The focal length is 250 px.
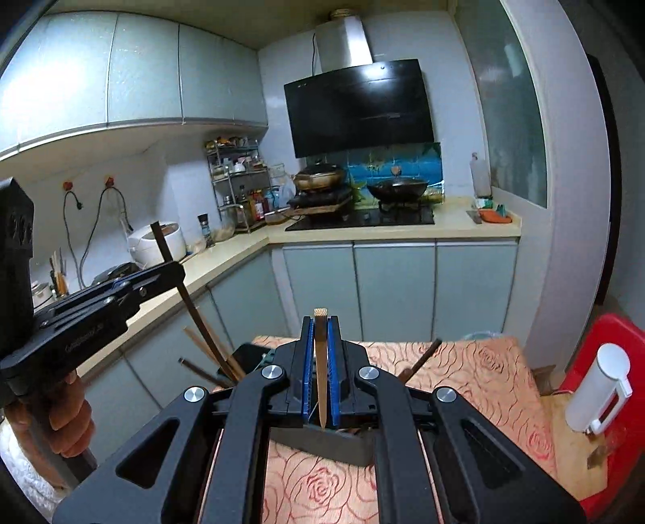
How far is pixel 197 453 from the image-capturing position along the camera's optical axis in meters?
0.048

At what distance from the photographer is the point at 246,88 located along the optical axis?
4.202 ft

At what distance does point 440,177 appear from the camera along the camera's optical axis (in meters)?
1.303

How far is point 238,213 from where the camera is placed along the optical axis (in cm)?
137.3

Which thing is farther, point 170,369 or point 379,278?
point 379,278

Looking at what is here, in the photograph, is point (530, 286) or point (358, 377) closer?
point (358, 377)

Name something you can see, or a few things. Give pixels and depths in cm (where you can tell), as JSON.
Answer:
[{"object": "light bamboo chopstick", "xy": [321, 363]}, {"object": "rose-patterned tablecloth", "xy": [484, 383], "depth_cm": 35.1}, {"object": "white kettle", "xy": [601, 391]}, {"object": "red stool", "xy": [616, 333]}]

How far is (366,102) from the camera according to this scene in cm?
117.6

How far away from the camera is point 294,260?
1.240 metres

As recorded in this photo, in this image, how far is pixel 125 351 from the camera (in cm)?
53.5

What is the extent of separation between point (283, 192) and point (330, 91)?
0.741 meters

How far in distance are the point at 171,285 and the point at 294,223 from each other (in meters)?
1.237

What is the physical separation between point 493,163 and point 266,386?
1.525 meters

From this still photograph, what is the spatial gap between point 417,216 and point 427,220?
8.4 cm

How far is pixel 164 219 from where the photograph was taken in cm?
118.8

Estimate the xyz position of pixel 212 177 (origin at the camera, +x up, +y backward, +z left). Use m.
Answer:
(0.523, -1.336, 0.655)

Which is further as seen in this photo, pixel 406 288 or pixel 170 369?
pixel 406 288

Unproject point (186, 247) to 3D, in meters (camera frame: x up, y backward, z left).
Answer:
(0.091, -1.171, 0.703)
